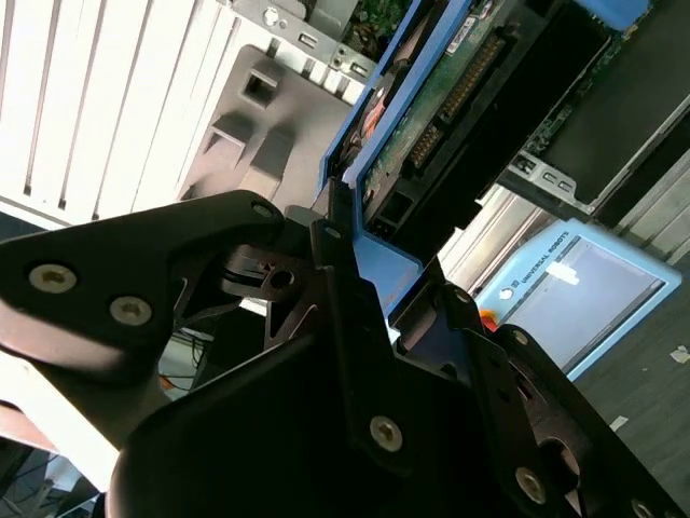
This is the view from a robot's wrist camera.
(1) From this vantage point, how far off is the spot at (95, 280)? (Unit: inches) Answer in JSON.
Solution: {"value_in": 2.8}
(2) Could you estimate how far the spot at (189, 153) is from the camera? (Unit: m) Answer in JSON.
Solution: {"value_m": 0.485}
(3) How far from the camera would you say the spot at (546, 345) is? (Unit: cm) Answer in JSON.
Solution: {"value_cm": 59.2}
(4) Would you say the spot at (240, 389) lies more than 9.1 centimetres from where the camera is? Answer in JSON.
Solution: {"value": false}
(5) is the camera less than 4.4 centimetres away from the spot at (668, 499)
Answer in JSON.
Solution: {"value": false}
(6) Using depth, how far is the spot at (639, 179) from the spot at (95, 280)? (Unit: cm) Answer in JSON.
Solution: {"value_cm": 37.0}
